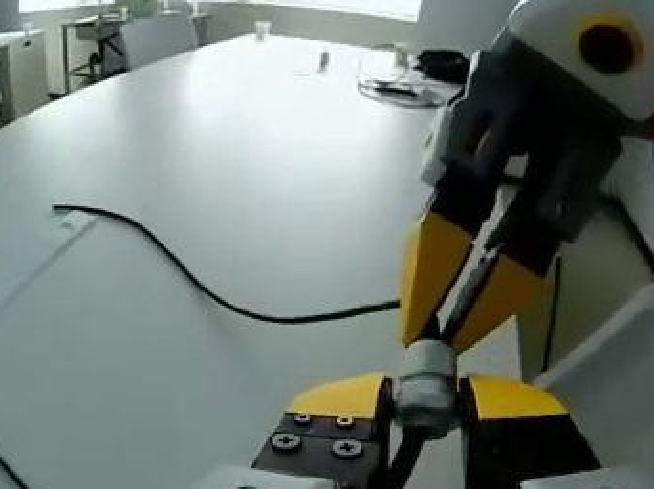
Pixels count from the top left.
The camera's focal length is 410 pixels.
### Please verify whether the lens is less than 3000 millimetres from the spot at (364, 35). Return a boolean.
True

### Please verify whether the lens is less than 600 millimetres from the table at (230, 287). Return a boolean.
True

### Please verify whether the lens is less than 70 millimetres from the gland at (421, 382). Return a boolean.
False

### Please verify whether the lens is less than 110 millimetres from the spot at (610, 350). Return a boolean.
False

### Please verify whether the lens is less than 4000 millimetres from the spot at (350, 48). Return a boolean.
True

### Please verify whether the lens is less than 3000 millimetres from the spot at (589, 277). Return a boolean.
True

